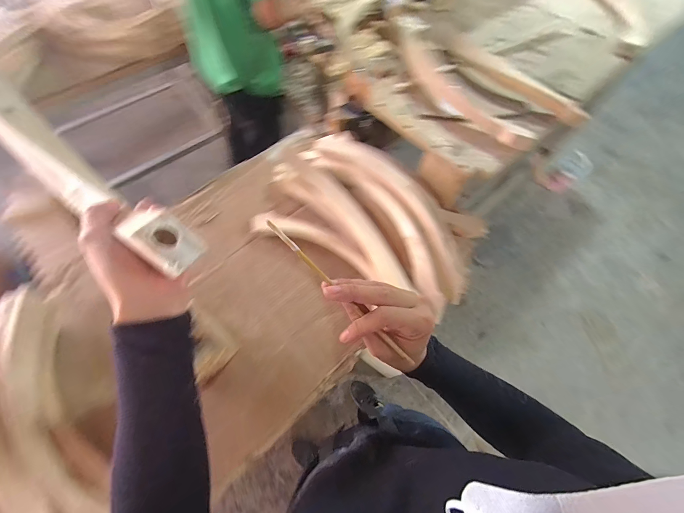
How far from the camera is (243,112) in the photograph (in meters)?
1.17

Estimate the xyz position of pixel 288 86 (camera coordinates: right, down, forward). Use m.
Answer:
(-0.189, -0.598, 1.043)

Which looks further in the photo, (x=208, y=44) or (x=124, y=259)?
(x=208, y=44)

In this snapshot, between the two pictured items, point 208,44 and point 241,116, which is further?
point 241,116

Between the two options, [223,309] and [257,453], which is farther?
[223,309]

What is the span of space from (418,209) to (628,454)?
146.9cm

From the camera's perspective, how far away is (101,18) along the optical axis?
51.11 inches

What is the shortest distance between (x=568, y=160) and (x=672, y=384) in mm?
1221

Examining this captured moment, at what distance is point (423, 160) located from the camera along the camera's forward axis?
0.78 meters

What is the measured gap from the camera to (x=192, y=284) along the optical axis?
0.72m

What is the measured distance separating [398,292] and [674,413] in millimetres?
1812

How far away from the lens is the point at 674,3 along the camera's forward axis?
85.6 cm

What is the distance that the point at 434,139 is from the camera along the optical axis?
0.73 meters

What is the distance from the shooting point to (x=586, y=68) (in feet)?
2.71

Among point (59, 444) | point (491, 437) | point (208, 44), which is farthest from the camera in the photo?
point (208, 44)

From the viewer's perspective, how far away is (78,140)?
1243 millimetres

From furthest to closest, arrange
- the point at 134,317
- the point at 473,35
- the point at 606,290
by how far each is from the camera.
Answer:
the point at 606,290 > the point at 473,35 > the point at 134,317

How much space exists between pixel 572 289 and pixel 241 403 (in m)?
1.77

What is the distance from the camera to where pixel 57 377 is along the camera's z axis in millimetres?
575

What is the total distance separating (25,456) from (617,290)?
2.31 metres

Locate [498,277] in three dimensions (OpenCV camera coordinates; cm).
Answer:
(83.0, 11.3, 157.6)

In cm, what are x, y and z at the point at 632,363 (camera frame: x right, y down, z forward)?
(133.2, 48.9, 136.1)

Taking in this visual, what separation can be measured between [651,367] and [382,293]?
5.873ft
